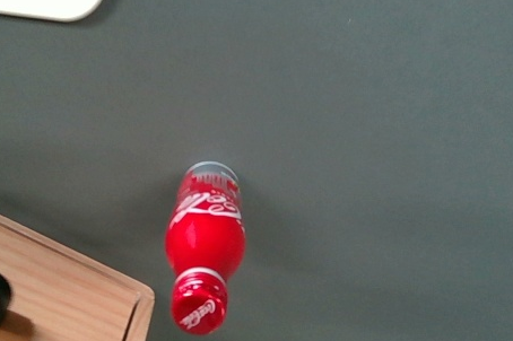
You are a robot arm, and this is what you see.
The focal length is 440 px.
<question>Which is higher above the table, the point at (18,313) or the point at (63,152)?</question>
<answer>point at (18,313)</answer>
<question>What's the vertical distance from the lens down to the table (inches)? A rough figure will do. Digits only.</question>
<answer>14</answer>
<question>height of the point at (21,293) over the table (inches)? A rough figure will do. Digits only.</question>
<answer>4</answer>
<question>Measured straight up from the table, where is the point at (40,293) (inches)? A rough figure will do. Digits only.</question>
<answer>3</answer>
